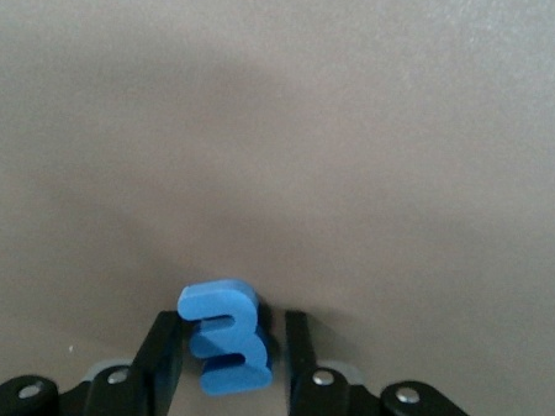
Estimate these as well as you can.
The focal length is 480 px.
**Question:** Planning a pinch grasp on the small blue letter: how wide is it (millimeters)? Roughly is fine. Reply in plain English.
**Answer:** A gripper closing on the small blue letter needs an opening of about 24 mm.

**Question:** Work out how long the small blue letter is. (in millimeters) Roughly is fine. Reply in plain English.
**Answer:** The length of the small blue letter is about 37 mm.

**Question:** If I'm looking through this camera, how far away is the small blue letter (millimeters)? Roughly is fine. Reply in plain English.
**Answer:** The distance from the camera to the small blue letter is 155 mm.

